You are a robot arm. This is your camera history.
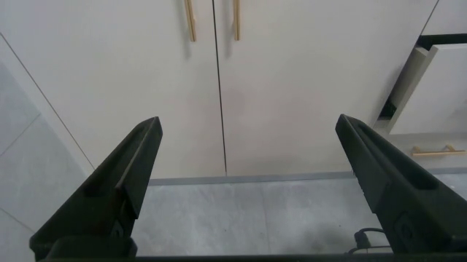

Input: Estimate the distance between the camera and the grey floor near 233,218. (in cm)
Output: 74.4 cm
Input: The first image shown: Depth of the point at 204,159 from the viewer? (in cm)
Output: 67.6 cm
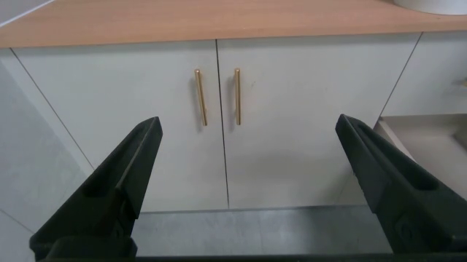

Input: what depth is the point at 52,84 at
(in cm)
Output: 48.9 cm
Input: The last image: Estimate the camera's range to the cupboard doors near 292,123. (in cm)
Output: 59.9 cm
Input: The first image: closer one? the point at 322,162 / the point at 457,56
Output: the point at 457,56
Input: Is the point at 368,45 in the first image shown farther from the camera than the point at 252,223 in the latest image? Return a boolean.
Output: false
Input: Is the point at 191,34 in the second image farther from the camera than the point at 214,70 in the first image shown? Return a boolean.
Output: false
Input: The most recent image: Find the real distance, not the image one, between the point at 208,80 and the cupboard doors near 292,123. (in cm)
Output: 23.9 cm
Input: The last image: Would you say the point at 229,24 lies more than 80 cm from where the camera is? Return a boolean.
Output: false
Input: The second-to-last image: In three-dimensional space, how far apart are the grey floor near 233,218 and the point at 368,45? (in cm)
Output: 58.4 cm
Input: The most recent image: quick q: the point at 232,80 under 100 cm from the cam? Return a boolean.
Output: true
